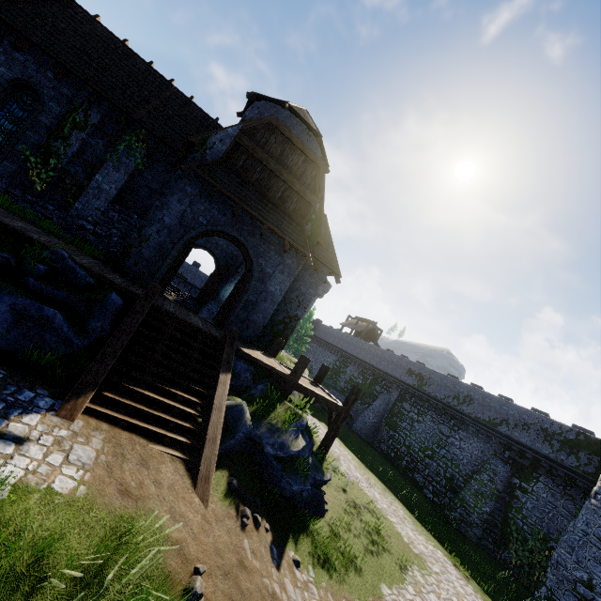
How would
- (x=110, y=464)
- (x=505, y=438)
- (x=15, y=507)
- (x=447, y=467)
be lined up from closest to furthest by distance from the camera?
1. (x=15, y=507)
2. (x=110, y=464)
3. (x=505, y=438)
4. (x=447, y=467)

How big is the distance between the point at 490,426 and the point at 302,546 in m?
21.9

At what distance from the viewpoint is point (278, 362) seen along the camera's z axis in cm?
1344

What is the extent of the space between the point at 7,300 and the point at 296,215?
1030cm

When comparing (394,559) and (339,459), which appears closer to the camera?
(394,559)

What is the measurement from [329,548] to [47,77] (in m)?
20.6

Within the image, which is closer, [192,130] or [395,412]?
[192,130]

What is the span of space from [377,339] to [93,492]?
45064 millimetres

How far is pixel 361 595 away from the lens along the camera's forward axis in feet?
29.1

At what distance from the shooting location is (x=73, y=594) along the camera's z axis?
357cm

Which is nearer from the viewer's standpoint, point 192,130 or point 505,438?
point 192,130

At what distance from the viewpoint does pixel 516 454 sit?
74.4 ft

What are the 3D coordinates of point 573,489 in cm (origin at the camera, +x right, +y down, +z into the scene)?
(1756, 1218, 1934)

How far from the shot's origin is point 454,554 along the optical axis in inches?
640

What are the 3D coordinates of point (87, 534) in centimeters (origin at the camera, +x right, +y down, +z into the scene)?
(-290, 319, 409)

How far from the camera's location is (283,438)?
920 centimetres

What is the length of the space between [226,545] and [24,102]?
57.3 ft

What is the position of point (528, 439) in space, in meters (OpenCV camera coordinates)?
(16.79, 10.28, 22.16)

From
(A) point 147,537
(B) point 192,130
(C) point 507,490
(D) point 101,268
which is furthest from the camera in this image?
(C) point 507,490

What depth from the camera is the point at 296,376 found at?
38.5 ft

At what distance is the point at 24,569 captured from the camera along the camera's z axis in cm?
333

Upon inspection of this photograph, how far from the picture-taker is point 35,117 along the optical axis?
40.0ft

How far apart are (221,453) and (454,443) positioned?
25.8 m
